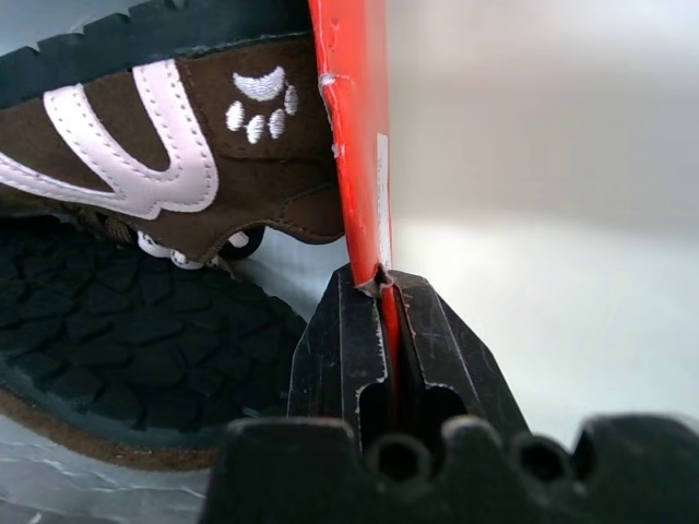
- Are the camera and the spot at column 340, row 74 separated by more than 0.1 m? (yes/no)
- No
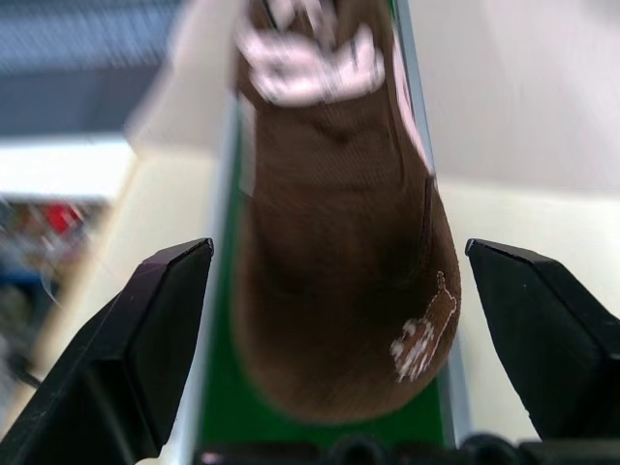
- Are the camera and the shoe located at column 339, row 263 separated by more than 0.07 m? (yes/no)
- Yes
